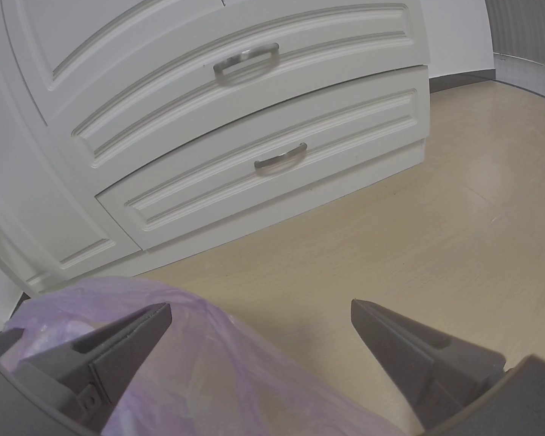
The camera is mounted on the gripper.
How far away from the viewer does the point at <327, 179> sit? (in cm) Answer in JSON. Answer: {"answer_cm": 43.5}
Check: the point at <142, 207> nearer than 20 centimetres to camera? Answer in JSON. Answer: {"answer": false}
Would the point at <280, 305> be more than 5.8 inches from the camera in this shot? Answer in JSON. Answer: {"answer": true}
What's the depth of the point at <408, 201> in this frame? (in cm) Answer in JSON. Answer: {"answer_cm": 39.4}
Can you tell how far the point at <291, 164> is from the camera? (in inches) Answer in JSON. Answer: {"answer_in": 15.3}
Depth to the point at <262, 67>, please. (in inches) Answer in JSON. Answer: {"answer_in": 10.4}
